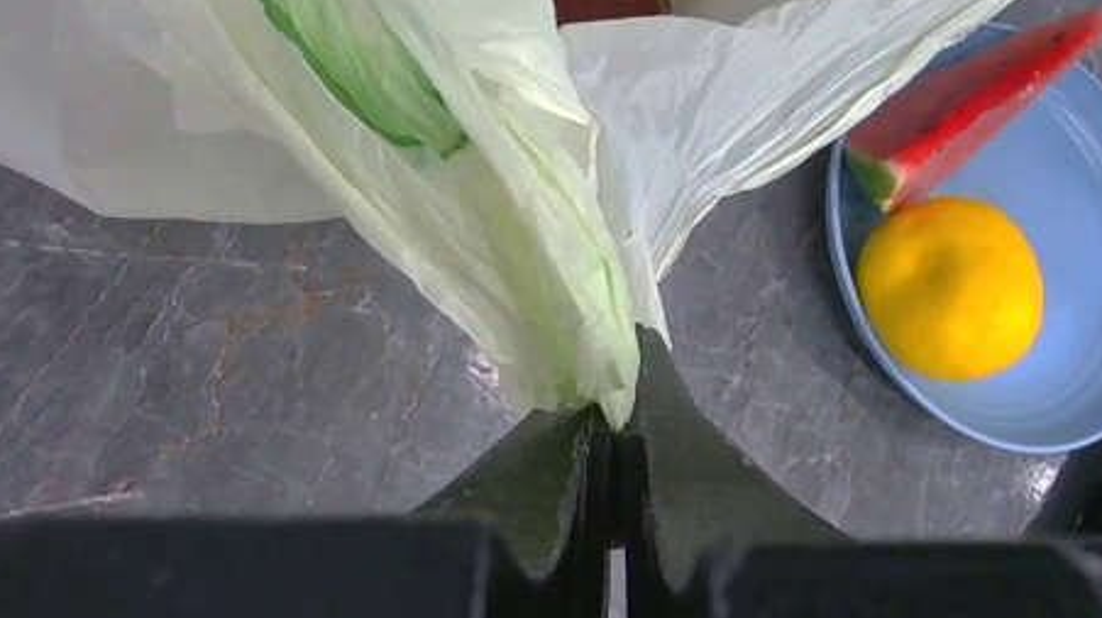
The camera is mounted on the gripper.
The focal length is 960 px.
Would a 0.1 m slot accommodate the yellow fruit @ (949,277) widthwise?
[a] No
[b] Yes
[b] Yes
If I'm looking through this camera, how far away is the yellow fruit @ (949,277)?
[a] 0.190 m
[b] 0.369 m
[b] 0.369 m
